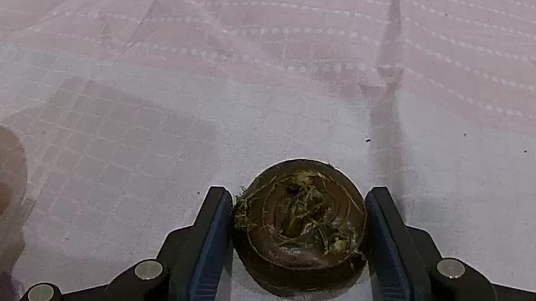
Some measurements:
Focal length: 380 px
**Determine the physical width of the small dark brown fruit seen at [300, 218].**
About 1.5 inches

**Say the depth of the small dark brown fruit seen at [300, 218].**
About 4.0 inches

